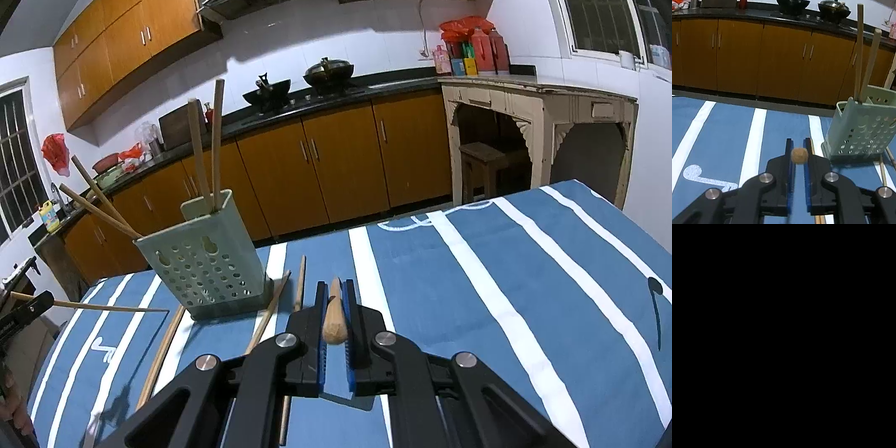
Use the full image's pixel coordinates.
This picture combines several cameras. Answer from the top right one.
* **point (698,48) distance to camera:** 1.3 m
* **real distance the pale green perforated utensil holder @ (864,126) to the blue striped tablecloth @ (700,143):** 0.3 m
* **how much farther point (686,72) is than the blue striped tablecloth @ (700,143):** 1.1 m
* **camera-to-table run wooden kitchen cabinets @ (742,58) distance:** 1.4 m
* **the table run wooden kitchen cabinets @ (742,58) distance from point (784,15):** 0.5 m
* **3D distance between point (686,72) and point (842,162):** 1.6 m
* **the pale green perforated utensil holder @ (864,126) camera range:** 0.3 m
